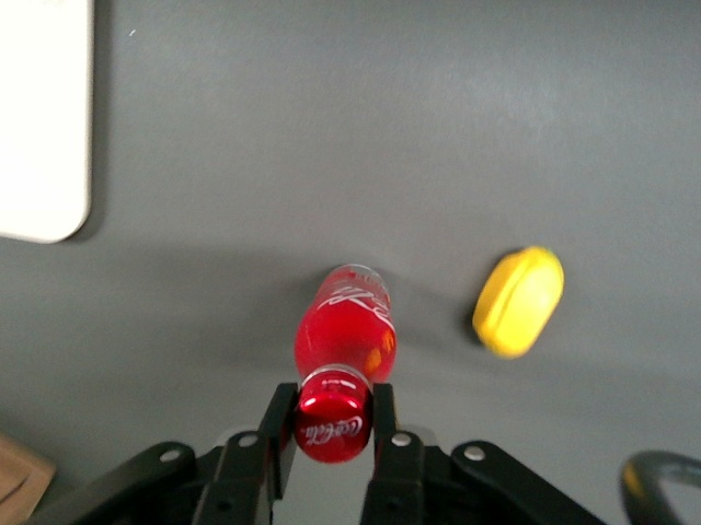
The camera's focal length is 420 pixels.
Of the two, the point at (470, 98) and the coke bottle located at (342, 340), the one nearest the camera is the coke bottle located at (342, 340).
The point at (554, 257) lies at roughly 12.6 in from the camera.
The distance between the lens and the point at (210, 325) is 13.6 in.
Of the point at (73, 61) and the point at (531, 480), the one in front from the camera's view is the point at (531, 480).
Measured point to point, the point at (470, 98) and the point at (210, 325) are 10.5 in apart.
